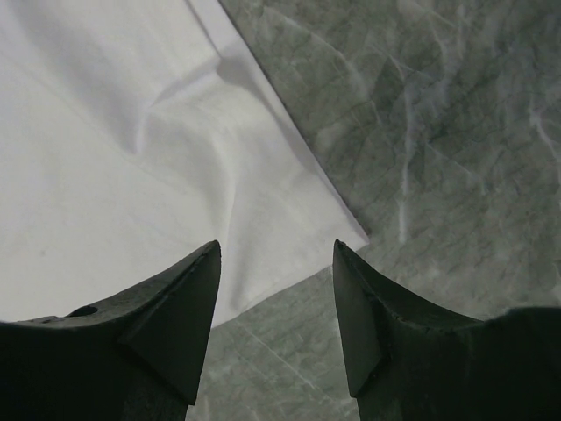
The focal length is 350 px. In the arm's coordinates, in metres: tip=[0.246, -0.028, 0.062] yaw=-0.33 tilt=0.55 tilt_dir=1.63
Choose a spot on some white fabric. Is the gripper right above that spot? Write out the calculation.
White fabric: pixel (151, 144)
Going straight down, the gripper lands at: (300, 207)
Gap right in the image: about -0.088 m
Gap up in the image: about 0.033 m
Image right, in the arm's axes = (cos(yaw), sin(yaw)) = (cos(-0.33), sin(-0.33)) = (0.946, -0.324)
Image up, in the arm's axes = (-sin(yaw), cos(yaw)) = (0.324, 0.946)
Move = gap right * image right + gap up * image up = -0.088 * (0.946, -0.324) + 0.033 * (0.324, 0.946) = (-0.073, 0.060) m
Target = tip + move = (0.246, -0.028) + (-0.073, 0.060) = (0.173, 0.032) m
Distance to move = sqrt((-0.073)^2 + 0.060^2) = 0.094 m
Lined up (within 0.02 m)? 0.094 >= 0.02, so no
